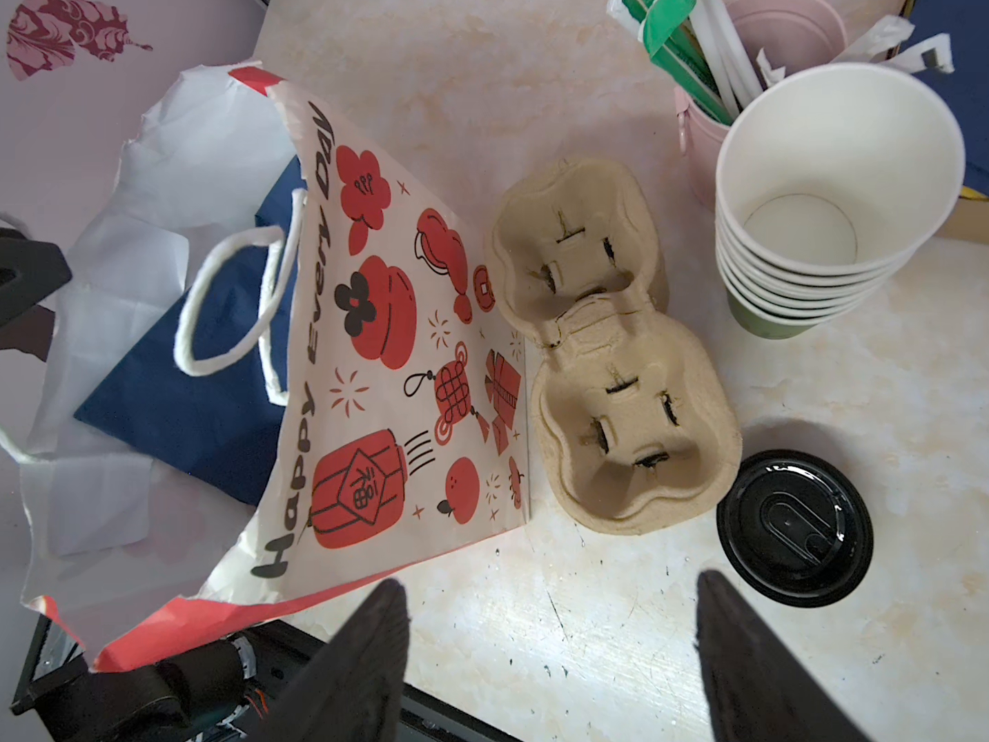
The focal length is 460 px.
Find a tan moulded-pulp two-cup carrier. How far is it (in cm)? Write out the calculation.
Pixel: (633, 418)
Opposite edges: (529, 176), (673, 523)
Size in the image = √((673 - 529)² + (523 - 176)²) = 376 px
Real size ≈ 21.8 cm
Depth = focal length · real size / size in the image = 460 · 21.8 / 376 = 26.7 cm
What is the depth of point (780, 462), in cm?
31.5
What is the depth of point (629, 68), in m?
0.448
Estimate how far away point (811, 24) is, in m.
0.291
